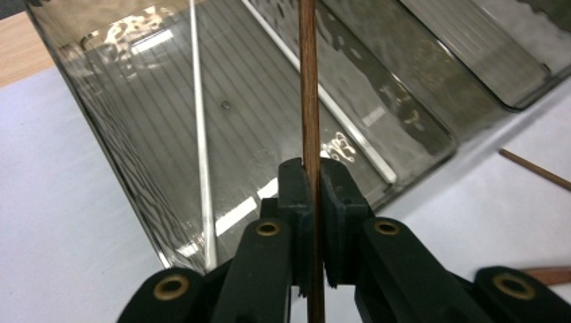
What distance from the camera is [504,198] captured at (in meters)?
0.223

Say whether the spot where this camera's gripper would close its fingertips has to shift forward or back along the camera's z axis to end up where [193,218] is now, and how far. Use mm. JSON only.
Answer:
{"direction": "forward", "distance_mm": 90}

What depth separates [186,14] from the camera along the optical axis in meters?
0.265

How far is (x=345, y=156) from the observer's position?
8.88 inches

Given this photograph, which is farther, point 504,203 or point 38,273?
point 504,203

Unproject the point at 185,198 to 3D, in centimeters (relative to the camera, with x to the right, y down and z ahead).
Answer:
(-7.0, 2.7, 20.7)

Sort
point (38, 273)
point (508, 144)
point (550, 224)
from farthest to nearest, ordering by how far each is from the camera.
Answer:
point (508, 144) → point (550, 224) → point (38, 273)

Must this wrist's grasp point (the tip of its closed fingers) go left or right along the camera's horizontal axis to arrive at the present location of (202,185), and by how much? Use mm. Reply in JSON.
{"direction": "left", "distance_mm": 69}

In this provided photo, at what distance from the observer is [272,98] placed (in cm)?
23.9

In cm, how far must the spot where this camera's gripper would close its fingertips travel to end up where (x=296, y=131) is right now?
12.2

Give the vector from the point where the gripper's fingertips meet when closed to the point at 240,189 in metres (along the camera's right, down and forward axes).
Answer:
(-0.042, 0.014, 0.100)

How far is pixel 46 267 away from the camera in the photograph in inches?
7.49

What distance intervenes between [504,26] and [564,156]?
13.4 centimetres

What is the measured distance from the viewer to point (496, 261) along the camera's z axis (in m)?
0.207

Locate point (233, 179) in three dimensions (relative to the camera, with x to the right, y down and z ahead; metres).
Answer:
(-0.037, 0.014, 0.215)

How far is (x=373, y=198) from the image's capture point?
21.5cm

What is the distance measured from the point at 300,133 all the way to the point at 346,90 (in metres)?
0.050

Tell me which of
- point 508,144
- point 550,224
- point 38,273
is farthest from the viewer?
point 508,144

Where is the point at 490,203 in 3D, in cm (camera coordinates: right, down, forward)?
(15.8, 3.3, 22.1)

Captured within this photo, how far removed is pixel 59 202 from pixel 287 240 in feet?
0.692

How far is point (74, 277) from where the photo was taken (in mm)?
189

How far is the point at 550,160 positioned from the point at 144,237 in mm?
320

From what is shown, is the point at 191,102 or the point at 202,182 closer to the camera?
the point at 202,182

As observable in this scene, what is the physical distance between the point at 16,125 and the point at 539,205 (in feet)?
1.334

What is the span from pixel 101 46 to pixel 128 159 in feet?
0.475

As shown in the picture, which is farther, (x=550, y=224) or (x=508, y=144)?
(x=508, y=144)

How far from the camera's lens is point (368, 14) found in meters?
0.208
